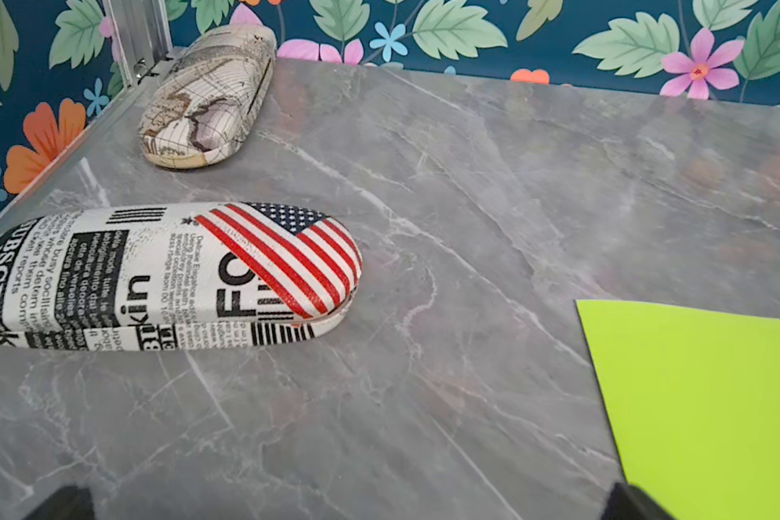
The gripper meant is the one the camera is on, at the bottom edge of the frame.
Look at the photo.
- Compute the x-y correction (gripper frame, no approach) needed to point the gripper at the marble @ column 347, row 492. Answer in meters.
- The alignment correction needed for the marble @ column 347, row 492 in the gripper's frame is 0.003 meters to the left and 0.082 meters down.
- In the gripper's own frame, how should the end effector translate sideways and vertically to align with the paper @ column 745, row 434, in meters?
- In the tool frame, pointing the fingers straight at the paper @ column 745, row 434 calls for a shift of 0.156 meters to the right and 0.082 meters down.
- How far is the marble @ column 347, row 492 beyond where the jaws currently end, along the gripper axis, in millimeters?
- Roughly 65 millimeters.
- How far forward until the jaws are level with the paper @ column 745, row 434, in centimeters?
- 8.8 centimeters.
